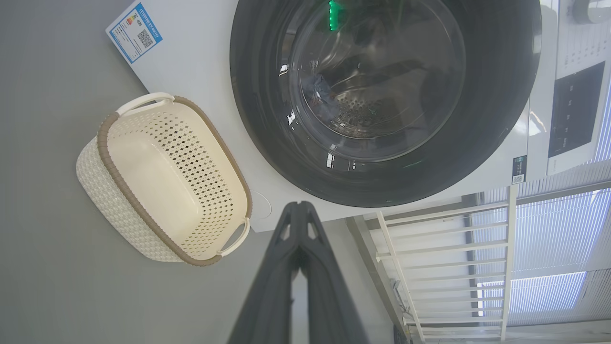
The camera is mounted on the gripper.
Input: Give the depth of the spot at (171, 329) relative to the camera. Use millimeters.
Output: 420
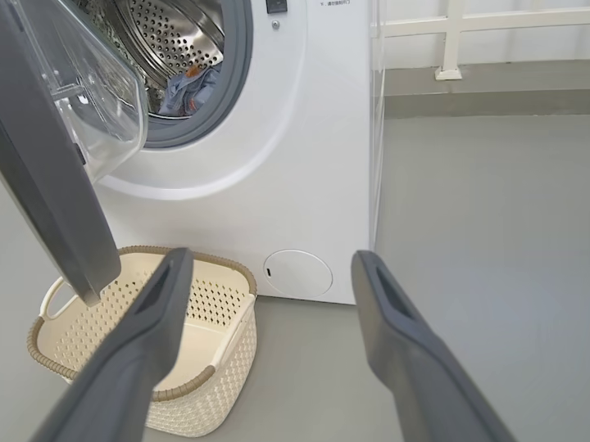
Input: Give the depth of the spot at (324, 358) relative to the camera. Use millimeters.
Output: 568
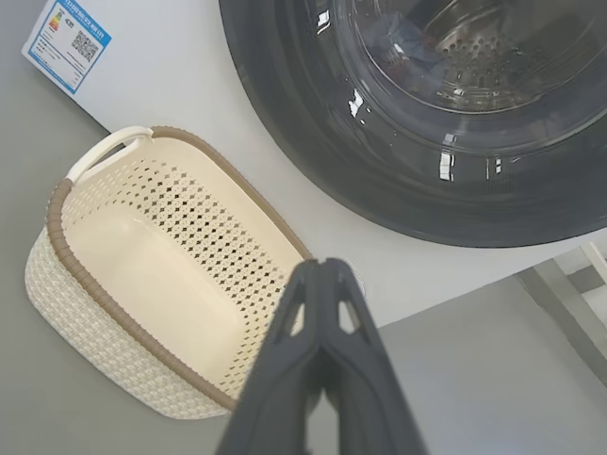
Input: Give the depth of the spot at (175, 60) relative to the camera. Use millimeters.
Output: 480
